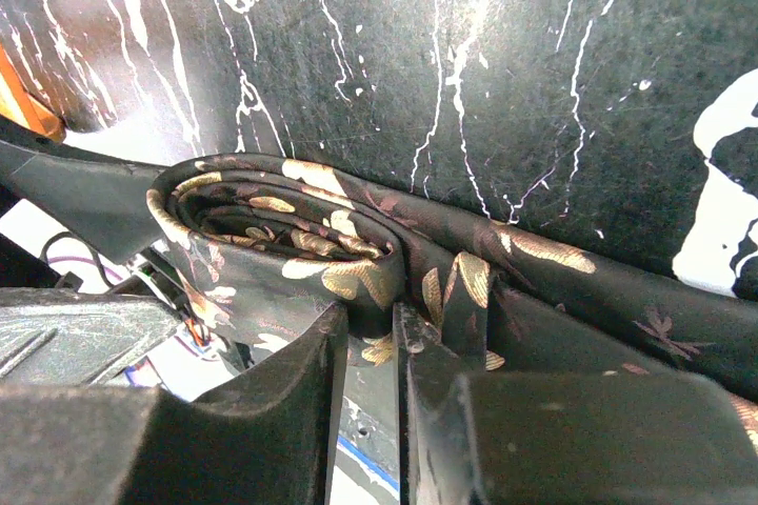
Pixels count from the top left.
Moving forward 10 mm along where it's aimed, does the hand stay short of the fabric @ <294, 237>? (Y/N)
Y
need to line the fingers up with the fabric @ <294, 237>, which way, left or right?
I'd say left.
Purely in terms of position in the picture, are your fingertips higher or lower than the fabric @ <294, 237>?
The fingertips are lower in the picture.
